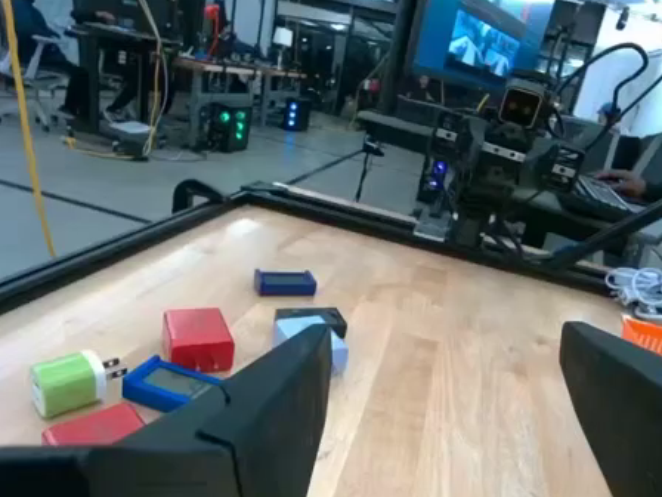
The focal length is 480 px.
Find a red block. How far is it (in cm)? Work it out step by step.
Location: (197, 337)
Opposite edges: (164, 340), (232, 340)
Apparent size = 232 - 164 = 68 px
Actual size ≈ 5.1 cm
Distance from the camera = focal length · actual size / apparent size = 480 · 5.1 / 68 = 36.0 cm
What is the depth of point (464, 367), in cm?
46.0
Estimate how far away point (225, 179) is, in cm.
358.8
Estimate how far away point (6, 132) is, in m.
3.756
